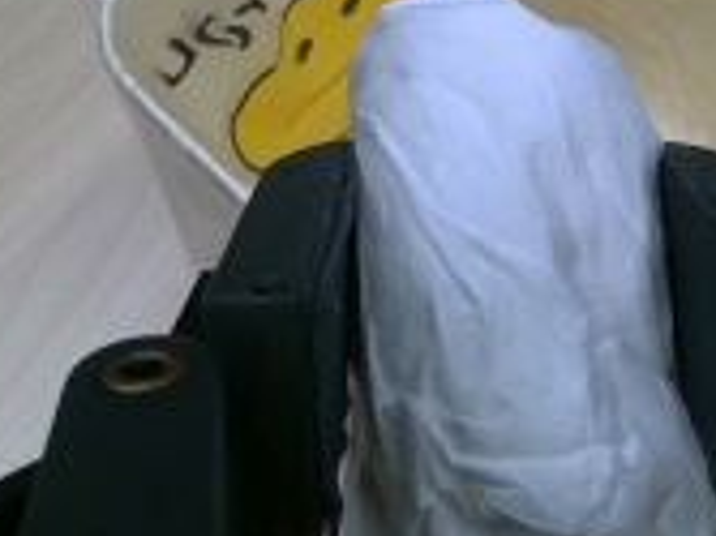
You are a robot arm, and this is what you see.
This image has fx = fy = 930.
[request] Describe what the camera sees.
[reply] A crumpled white bundle, like cloth or tissue, sits between two dark gripper jaws and fills much of the view. Behind it is a pale-rimmed object with a yellow cartoon-like figure and dark lettering on it. The surface beneath looks like light wood.
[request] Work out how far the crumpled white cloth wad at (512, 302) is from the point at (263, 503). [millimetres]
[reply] ~29 mm.
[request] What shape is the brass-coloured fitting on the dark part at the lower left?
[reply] A round ring
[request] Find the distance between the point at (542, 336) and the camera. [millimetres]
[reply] ~89 mm.
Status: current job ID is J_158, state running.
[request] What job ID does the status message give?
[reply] J_158
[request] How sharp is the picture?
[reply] Rather soft and blurry
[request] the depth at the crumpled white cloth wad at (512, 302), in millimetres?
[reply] ~90 mm.
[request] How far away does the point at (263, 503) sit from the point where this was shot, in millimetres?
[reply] ~82 mm.
